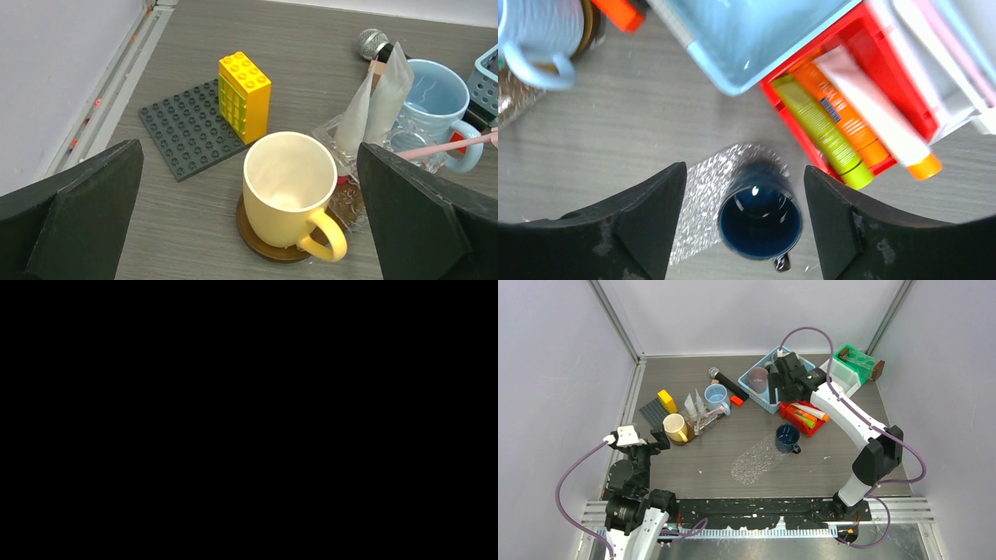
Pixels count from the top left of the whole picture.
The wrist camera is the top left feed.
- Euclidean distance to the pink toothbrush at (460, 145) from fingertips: 10.5 inches.
